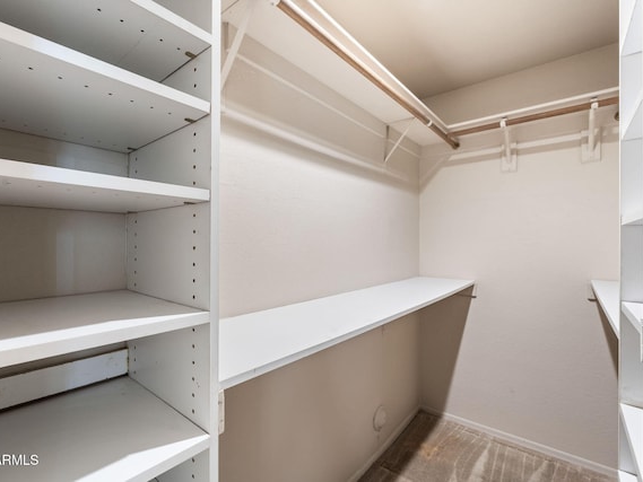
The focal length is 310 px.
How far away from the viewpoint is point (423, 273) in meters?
2.38

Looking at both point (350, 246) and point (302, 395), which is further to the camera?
point (350, 246)

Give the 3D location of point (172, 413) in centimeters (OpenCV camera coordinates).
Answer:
(-32, 37, 66)

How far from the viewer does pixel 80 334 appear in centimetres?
47

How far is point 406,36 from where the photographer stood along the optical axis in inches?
63.6

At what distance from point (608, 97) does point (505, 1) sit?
27.7 inches

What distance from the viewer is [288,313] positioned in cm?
119

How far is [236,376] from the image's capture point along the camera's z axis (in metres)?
0.66

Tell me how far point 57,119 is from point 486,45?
6.54 ft

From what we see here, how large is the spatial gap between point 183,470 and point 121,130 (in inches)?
29.7

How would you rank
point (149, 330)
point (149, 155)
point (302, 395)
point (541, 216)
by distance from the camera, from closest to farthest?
point (149, 330) → point (149, 155) → point (302, 395) → point (541, 216)

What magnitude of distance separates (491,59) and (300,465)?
2392 mm

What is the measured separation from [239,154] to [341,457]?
1.55 m

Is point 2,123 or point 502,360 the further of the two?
point 502,360

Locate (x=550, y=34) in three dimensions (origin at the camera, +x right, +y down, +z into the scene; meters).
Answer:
(1.20, -1.09, 1.65)

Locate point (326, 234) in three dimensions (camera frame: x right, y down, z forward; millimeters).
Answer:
(21, -32, 1485)

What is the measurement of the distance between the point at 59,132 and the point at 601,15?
2260mm

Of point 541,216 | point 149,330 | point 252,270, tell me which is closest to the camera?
point 149,330

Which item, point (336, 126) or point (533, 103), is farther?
point (533, 103)

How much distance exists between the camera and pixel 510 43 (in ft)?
5.61

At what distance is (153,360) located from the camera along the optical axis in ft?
2.43

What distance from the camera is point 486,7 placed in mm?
1425

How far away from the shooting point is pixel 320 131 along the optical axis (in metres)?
1.46
